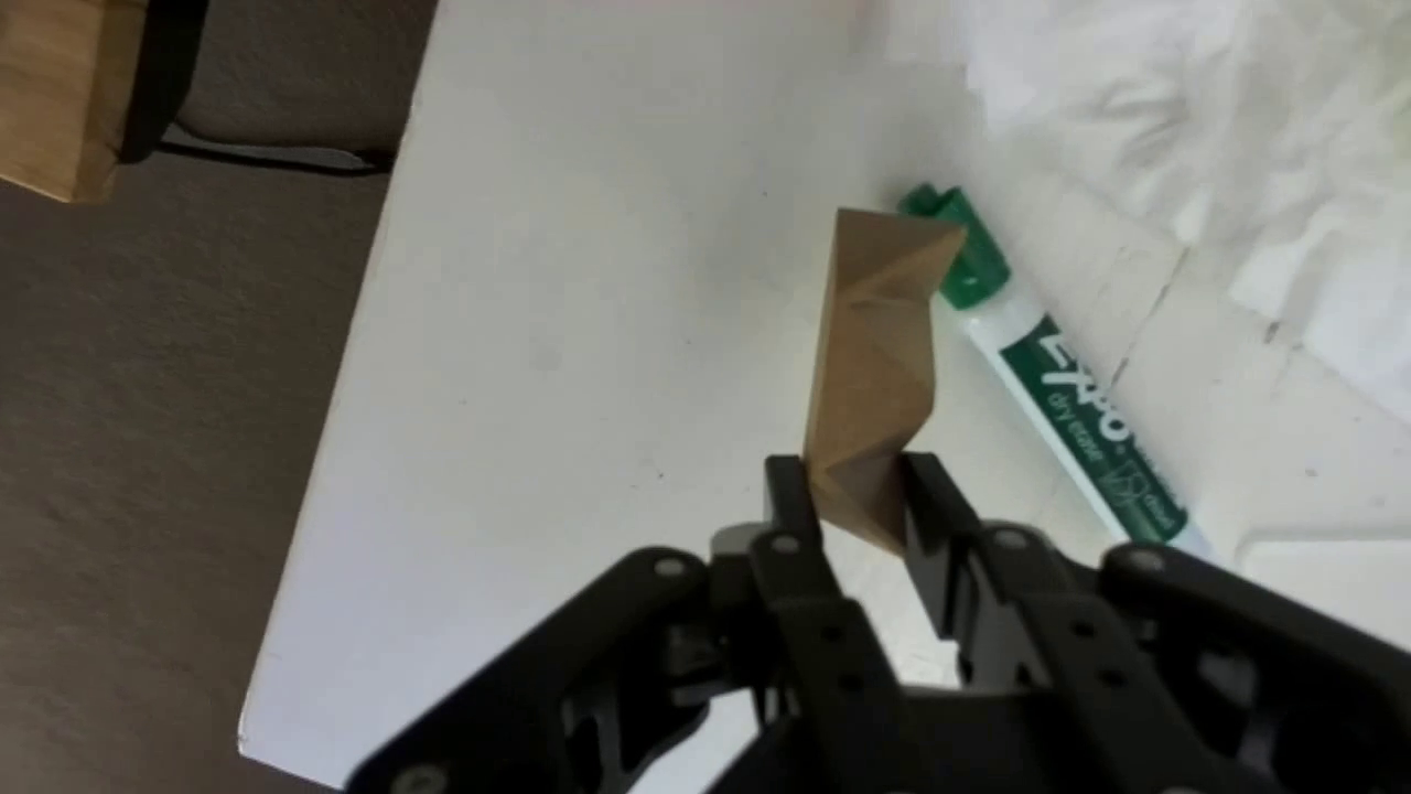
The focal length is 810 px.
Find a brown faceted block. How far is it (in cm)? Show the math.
Location: (878, 343)
Opposite edges: (843, 530), (902, 216)
Size in pixels = sqrt((902 - 843)**2 + (530 - 216)**2) = 319 px
Real size ~ 6.2 cm
Depth = focal length * real size / size in pixels = 810 * 6.2 / 319 = 15.7 cm
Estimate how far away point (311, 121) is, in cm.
114.8
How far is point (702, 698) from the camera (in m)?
0.122
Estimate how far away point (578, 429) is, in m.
0.210
